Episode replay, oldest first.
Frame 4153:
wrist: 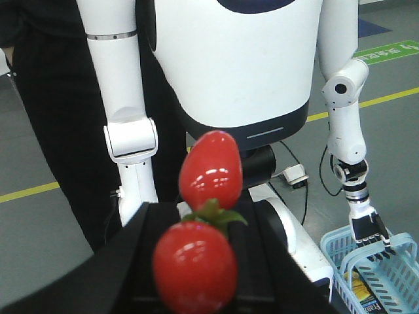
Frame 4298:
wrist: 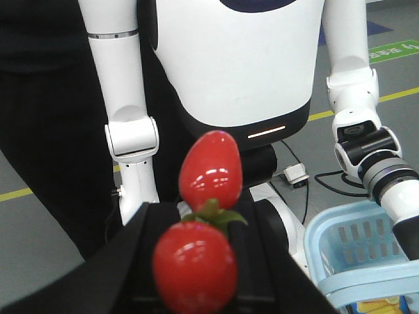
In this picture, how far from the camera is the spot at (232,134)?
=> 22.7 inches
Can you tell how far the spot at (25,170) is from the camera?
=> 30.1 inches
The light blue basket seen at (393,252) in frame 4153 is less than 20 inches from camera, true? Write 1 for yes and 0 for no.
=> 0
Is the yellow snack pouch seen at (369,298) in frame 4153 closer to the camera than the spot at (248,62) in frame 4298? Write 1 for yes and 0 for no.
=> 0
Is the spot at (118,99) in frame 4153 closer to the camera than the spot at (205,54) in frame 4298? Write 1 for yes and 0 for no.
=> 0
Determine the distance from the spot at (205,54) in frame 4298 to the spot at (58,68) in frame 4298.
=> 12.6 inches
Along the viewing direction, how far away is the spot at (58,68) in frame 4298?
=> 25.2 inches
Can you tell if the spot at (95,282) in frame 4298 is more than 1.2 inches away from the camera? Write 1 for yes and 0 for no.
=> 1
